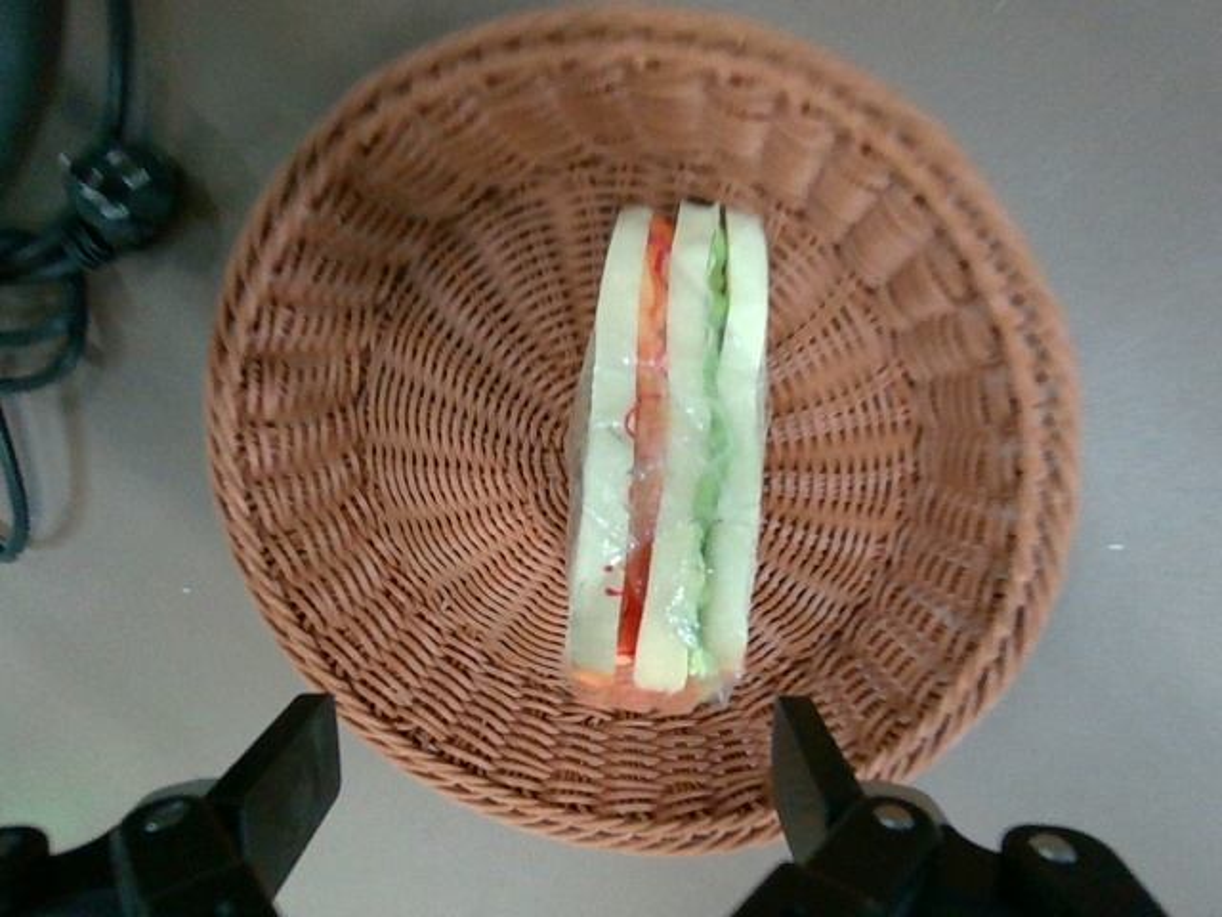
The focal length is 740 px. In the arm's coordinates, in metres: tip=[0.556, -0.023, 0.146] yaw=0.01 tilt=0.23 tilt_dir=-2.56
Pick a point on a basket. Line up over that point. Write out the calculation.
Basket: pixel (382, 383)
Going straight down, the gripper lands at: (590, 638)
Gap right in the image: about -0.106 m
Gap up in the image: about 0.046 m
Image right, in the arm's axes = (cos(yaw), sin(yaw)) = (cos(0.01), sin(0.01)) = (1.000, 0.010)
Image up, in the arm's axes = (-sin(yaw), cos(yaw)) = (-0.010, 1.000)
Move = gap right * image right + gap up * image up = -0.106 * (1.000, 0.010) + 0.046 * (-0.010, 1.000) = (-0.106, 0.045) m
New position = tip + move = (0.556, -0.023) + (-0.106, 0.045) = (0.450, 0.022) m
Length of the move = sqrt((-0.106)^2 + 0.045^2) = 0.115 m
Lined up before moving (within 0.02 m)? 0.115 >= 0.02, so no
